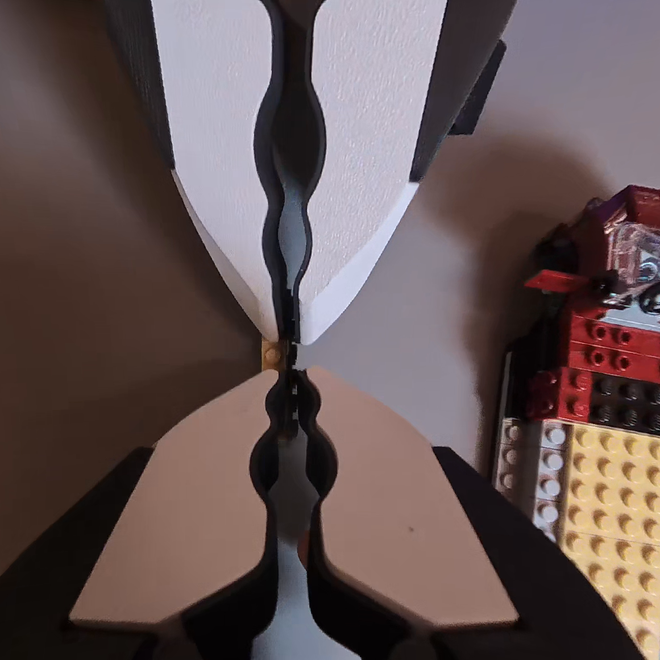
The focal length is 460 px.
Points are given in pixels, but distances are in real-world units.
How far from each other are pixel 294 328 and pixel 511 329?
0.081 m

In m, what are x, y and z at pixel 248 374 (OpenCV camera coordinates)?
(-0.029, 0.017, 0.156)

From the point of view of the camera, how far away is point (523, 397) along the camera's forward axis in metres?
0.157

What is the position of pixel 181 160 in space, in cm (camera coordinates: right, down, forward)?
(-3.8, -4.0, 12.0)

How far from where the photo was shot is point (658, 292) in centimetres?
13.7

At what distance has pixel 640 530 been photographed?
140 mm

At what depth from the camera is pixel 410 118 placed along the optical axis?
0.371 feet

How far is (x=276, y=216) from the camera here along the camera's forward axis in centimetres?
13.1

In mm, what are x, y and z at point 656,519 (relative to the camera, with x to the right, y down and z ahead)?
(100, 60, 141)

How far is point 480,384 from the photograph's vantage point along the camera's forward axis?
0.166 metres

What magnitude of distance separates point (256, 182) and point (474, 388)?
101mm

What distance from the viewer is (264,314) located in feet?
0.444

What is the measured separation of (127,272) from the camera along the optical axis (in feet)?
0.525

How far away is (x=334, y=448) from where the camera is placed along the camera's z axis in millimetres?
93
